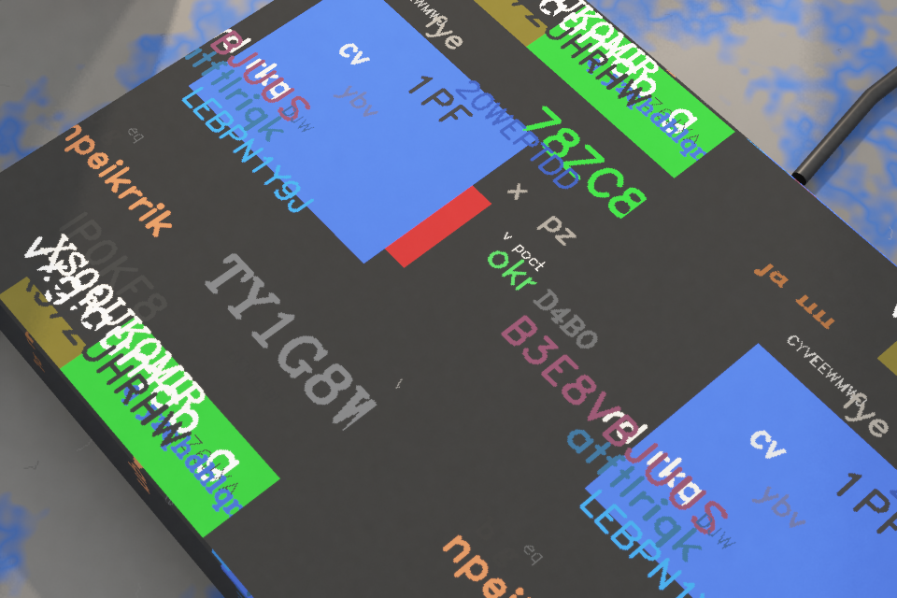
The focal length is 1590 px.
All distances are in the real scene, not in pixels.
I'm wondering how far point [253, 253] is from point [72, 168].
0.05 m
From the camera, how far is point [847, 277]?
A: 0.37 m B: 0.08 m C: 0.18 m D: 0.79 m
A
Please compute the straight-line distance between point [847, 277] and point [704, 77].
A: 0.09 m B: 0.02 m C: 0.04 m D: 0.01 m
A
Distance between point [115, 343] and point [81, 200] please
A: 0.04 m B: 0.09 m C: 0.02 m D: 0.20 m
A
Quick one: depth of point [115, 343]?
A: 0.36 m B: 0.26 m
A
